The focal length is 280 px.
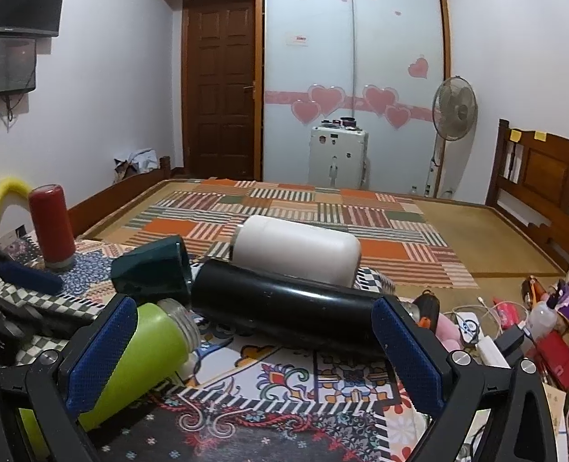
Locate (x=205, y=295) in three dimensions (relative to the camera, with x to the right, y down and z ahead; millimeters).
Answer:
(-70, 59, 243)

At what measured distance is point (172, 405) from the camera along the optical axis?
0.175 metres

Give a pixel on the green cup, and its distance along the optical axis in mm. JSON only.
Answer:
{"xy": [138, 355], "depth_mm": 164}

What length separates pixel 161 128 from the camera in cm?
241.1

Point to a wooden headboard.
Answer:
(556, 188)

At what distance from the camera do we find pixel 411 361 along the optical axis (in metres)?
0.082

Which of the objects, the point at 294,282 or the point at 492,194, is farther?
the point at 492,194

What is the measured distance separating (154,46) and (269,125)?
136.0 centimetres

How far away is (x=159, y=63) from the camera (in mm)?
2114

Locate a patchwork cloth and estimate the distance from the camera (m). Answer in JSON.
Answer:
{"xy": [261, 441], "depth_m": 0.158}

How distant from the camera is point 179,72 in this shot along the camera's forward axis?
2401mm

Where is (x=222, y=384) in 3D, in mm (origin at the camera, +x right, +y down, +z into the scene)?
(-48, 127, 202)

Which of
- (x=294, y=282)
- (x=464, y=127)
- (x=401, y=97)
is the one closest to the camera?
(x=294, y=282)

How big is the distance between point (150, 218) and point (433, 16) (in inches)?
96.86

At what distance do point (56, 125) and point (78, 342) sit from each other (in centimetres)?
168.2

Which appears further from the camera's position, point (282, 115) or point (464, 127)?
point (282, 115)

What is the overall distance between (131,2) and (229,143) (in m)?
1.711

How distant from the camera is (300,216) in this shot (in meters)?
1.032

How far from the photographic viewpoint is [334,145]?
67.44 inches

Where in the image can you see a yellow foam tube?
(1,189)

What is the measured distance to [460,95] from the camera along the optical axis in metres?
1.345
